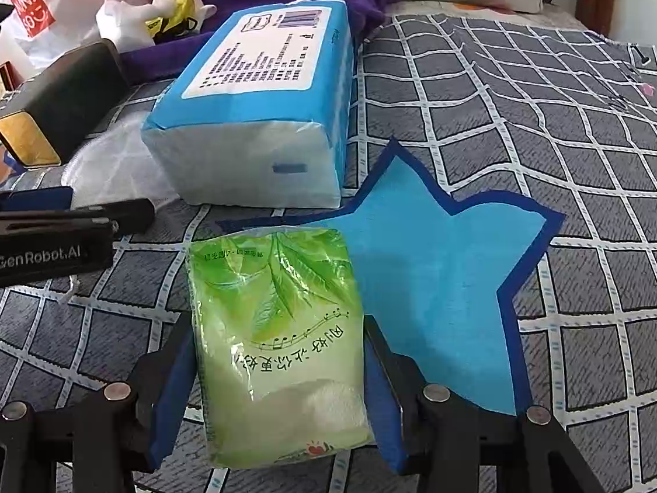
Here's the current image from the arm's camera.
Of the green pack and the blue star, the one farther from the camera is the blue star.
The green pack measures 5.0 cm across.
